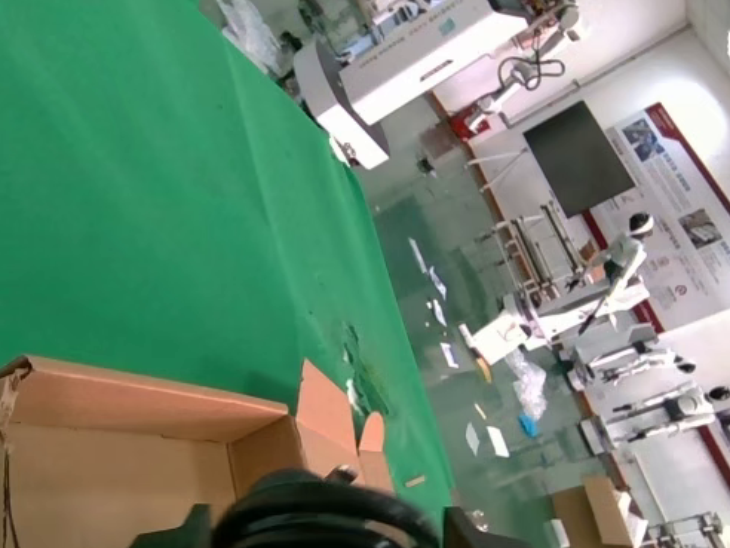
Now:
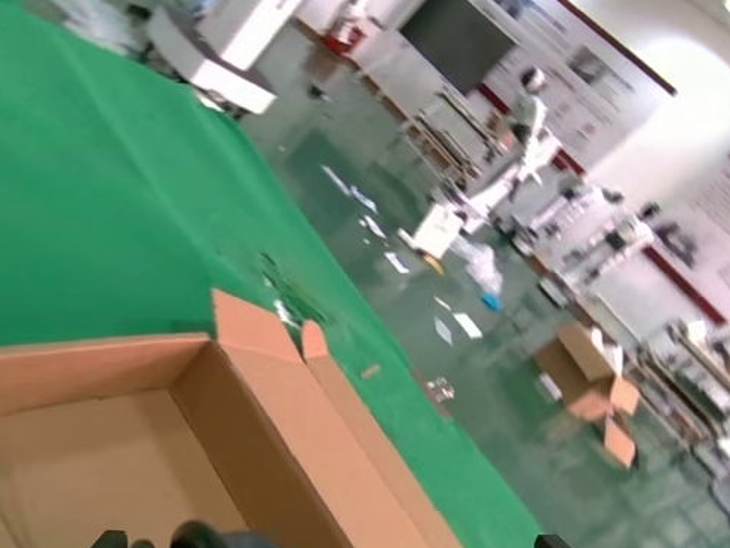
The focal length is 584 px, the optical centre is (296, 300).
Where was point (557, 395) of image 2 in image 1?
[564, 545]
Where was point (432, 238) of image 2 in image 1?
[491, 343]
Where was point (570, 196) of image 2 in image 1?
[640, 349]
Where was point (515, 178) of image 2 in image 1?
[591, 313]
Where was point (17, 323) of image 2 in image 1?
[110, 330]
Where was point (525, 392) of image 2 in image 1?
[532, 530]
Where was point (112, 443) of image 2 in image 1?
[159, 489]
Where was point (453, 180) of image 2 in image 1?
[529, 293]
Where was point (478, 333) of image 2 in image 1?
[505, 453]
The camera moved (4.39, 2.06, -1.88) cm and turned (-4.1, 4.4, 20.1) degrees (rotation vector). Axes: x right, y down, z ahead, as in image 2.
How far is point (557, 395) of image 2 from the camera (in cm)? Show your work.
In image 1: (564, 545)
Lens distortion: small
With the camera's turn undone = (564, 545) rotated by (4.1, -4.4, -20.1) degrees = (564, 398)
Disparity in x = 564 - 557 = 7 px, too small to triangulate
Estimated depth: about 385.1 cm
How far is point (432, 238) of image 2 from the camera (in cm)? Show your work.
In image 1: (491, 343)
Lens distortion: small
With the camera's turn undone = (491, 343) rotated by (4.1, -4.4, -20.1) degrees = (439, 241)
Disparity in x = 439 - 432 = 7 px, too small to triangulate
Estimated depth: about 395.0 cm
